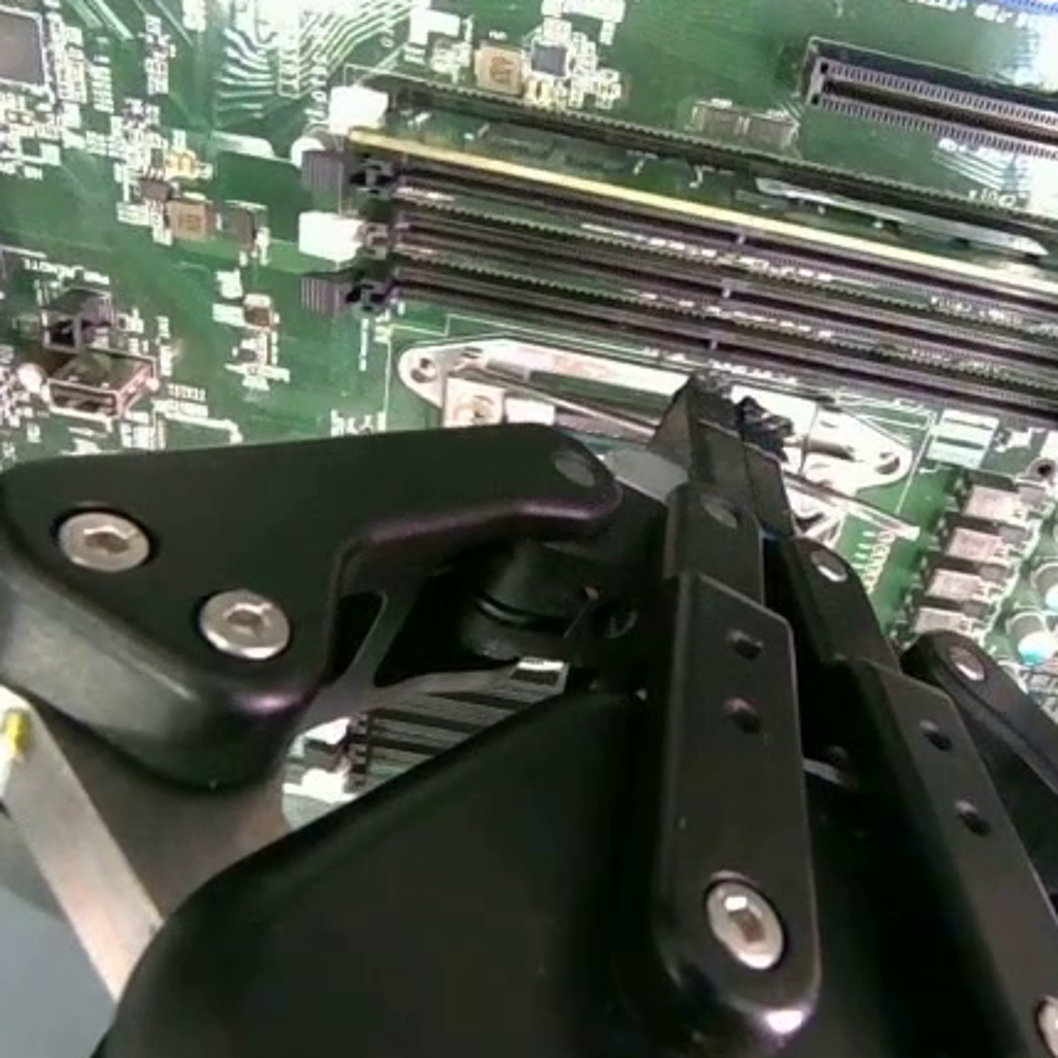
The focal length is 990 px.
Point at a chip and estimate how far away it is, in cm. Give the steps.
Pixel: (8, 40)
Edges: (6, 11), (6, 80)
Size in the image = 80 - 11 = 69 px
Actual size ≈ 1.1 cm
Distance from the camera = focal length × actual size / size in the image = 990 × 1.1 / 69 = 15.8 cm
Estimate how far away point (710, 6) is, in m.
0.155
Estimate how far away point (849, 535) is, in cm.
20.8
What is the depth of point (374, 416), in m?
0.198
